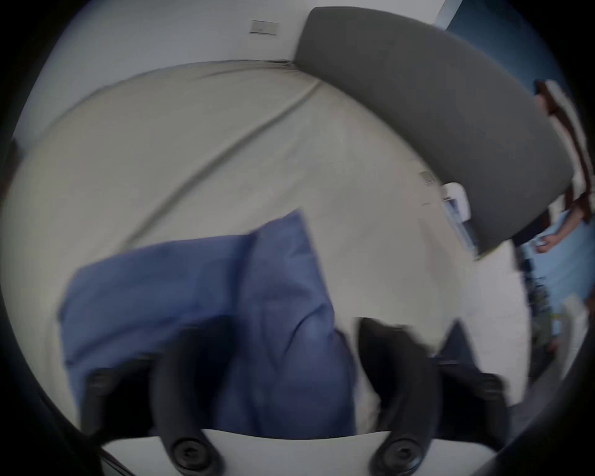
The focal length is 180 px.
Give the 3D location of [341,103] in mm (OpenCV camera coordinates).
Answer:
(158, -488, 503)

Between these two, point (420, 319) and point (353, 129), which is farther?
point (353, 129)

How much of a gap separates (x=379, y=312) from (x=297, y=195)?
0.612ft

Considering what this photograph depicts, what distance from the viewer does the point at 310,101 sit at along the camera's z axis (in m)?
0.422

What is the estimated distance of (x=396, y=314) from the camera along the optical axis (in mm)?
201

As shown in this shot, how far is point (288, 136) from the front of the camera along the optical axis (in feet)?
0.946

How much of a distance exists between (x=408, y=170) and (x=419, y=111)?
0.876 ft

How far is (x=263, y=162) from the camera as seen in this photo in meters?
0.239

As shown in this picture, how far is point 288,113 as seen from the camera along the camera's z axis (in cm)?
34.1

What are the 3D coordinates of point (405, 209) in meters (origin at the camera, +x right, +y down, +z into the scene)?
(0.209, -0.058, 0.301)

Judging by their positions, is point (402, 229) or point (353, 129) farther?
point (353, 129)

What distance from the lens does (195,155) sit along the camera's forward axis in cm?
20.8

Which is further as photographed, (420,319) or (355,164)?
(355,164)

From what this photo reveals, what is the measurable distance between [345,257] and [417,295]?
0.471 feet

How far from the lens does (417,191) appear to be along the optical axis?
1.165 feet

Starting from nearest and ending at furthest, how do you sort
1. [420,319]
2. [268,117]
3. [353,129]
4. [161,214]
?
[161,214], [420,319], [268,117], [353,129]

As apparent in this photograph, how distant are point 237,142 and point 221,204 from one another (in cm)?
12.7

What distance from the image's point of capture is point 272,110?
0.329 meters

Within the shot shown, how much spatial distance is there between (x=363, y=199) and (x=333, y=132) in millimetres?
195

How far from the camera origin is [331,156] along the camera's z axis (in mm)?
298

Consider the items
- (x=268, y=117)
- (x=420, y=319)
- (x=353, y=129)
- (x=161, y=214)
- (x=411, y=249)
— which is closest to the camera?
(x=161, y=214)

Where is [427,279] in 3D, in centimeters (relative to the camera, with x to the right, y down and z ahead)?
(22.3, 6.9, 24.6)

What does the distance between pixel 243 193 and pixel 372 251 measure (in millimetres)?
185
